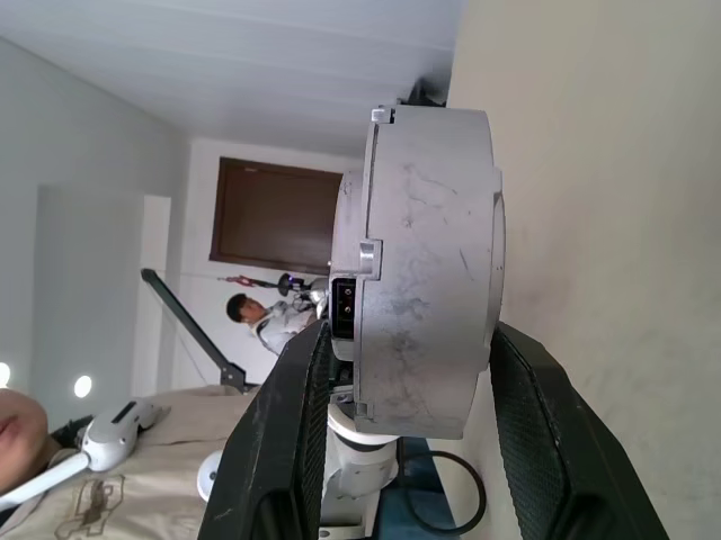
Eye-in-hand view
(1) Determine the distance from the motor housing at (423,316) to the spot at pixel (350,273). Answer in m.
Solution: ~0.016 m.
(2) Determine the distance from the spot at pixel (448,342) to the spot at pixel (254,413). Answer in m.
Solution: ~0.038 m.
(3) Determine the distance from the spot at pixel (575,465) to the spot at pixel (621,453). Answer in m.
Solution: ~0.008 m.
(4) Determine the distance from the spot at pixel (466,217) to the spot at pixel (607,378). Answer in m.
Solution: ~0.173 m.
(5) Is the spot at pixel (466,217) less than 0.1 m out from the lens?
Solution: Yep.
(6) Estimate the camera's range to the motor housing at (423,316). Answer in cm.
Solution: ~8.4 cm.
